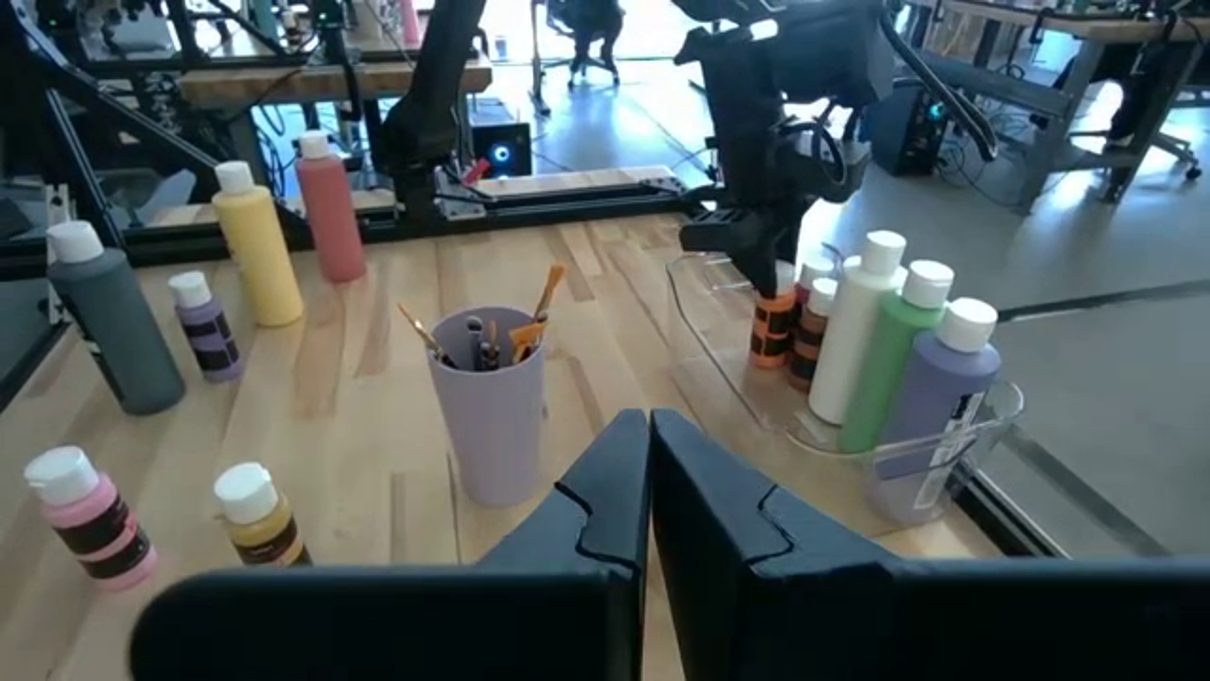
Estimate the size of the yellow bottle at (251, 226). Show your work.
Actual size ≈ 16.3 cm
Edge pixels: (229, 163), (285, 323)
Size in the image = √((285 − 229)² + (323 − 163)²) = 170 px
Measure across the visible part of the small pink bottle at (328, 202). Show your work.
Actual size ≈ 16.5 cm
Edge pixels: (312, 132), (346, 281)
Size in the image = √((346 − 312)² + (281 − 132)²) = 153 px
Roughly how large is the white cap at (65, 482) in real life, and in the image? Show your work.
Actual size ≈ 3.2 cm
Edge pixels: (47, 453), (77, 501)
Size in the image = √((77 − 47)² + (501 − 453)²) = 57 px
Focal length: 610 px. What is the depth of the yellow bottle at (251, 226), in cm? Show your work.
Distance = focal length × actual size / size in the image = 610 × 16.3 / 170 = 58.5 cm
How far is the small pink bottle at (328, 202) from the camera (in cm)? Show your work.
Distance = focal length × actual size / size in the image = 610 × 16.5 / 153 = 65.8 cm
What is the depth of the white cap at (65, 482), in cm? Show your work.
Distance = focal length × actual size / size in the image = 610 × 3.2 / 57 = 34.2 cm
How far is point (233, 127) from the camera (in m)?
1.549
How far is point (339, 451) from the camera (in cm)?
48.5
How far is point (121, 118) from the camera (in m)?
0.634
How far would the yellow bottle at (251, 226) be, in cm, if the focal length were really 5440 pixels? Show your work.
Distance = focal length × actual size / size in the image = 5440 × 16.3 / 170 = 521.6 cm
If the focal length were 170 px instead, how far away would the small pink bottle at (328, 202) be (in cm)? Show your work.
Distance = focal length × actual size / size in the image = 170 × 16.5 / 153 = 18.3 cm
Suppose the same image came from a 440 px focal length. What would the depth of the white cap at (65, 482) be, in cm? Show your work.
Distance = focal length × actual size / size in the image = 440 × 3.2 / 57 = 24.7 cm
